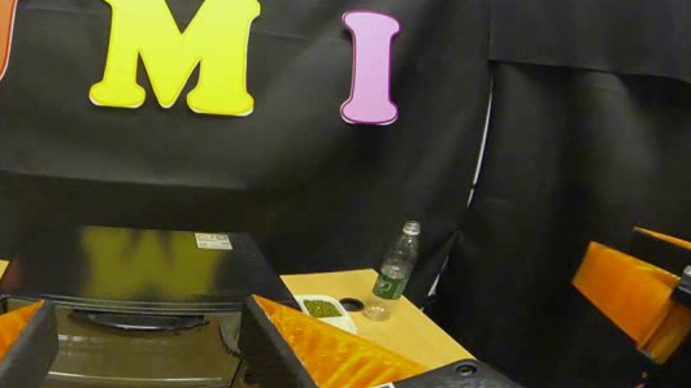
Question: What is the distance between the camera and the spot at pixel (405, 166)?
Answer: It's 100.8 centimeters away.

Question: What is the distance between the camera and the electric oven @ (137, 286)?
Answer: It's 36.3 centimeters away.

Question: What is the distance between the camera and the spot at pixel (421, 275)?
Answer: It's 116.5 centimeters away.

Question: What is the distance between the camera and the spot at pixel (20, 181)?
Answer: It's 58.9 centimeters away.

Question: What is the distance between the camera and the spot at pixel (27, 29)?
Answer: It's 52.1 centimeters away.

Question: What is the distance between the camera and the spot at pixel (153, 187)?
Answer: It's 73.5 centimeters away.

